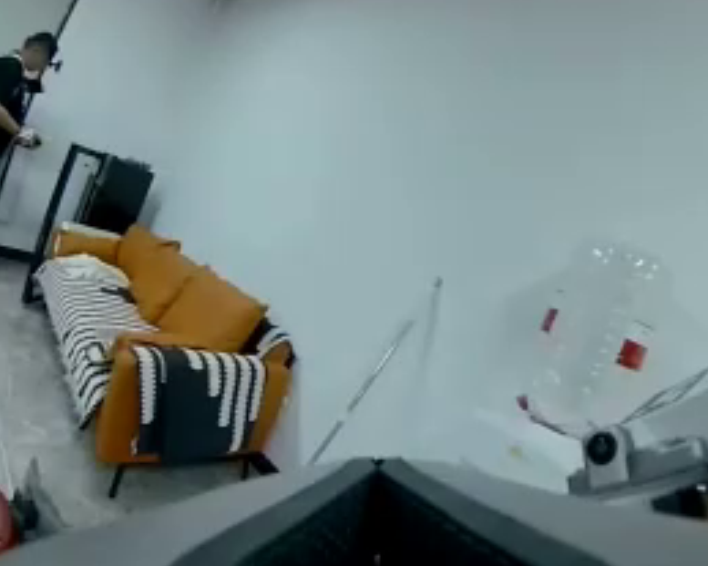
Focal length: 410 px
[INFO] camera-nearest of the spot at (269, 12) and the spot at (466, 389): the spot at (466, 389)
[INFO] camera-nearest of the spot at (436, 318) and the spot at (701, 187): the spot at (701, 187)
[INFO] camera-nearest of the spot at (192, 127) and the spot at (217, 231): the spot at (217, 231)
